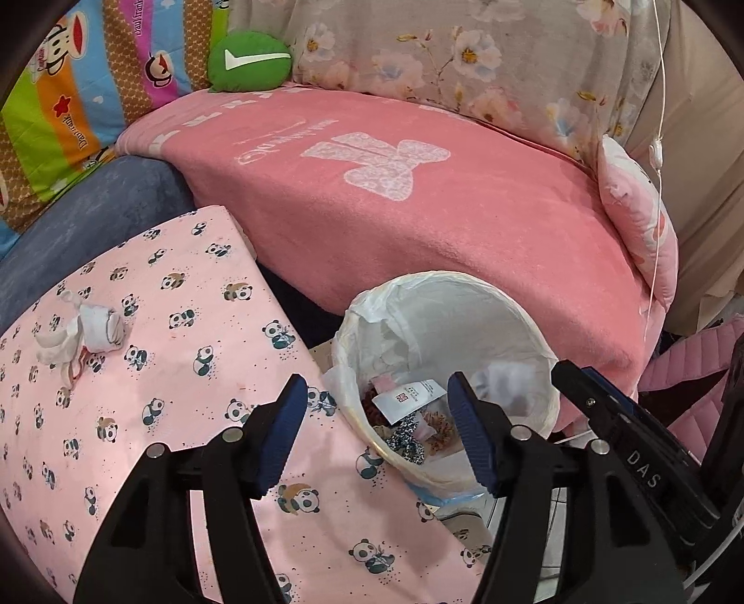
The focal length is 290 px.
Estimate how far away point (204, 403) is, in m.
0.216
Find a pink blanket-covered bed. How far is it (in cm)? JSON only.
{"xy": [418, 209], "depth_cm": 37.4}
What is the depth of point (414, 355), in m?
0.451
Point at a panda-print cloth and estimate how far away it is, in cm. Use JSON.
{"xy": [186, 371], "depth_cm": 23.0}
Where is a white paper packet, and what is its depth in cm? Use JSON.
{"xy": [407, 399], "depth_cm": 42.9}
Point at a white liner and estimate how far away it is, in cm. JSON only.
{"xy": [465, 279], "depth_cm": 34.2}
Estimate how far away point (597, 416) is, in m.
0.107
